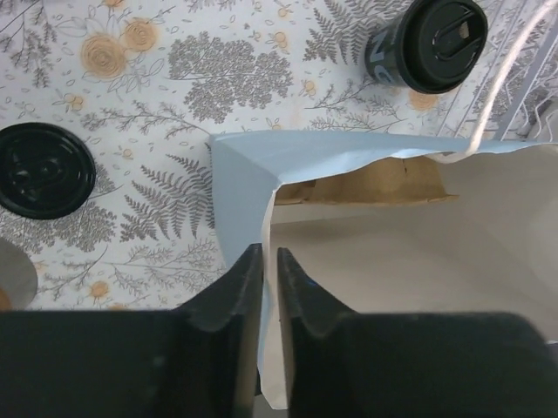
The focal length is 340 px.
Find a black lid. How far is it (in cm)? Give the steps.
Location: (47, 165)
Edges: (47, 124), (47, 219)
Apparent span = 219 − 124 = 95 px
Real span ≈ 8.9 cm
Depth = focal length × real span / apparent span = 340 × 8.9 / 95 = 31.9 cm
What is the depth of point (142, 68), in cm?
33.9
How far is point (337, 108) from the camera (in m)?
0.404
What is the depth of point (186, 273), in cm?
41.3
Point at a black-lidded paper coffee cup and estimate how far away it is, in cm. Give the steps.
Location: (427, 51)
Edges: (366, 47), (483, 47)
Apparent span = 483 − 366 = 117 px
Real span ≈ 11.2 cm
Depth = focal length × real span / apparent span = 340 × 11.2 / 117 = 32.5 cm
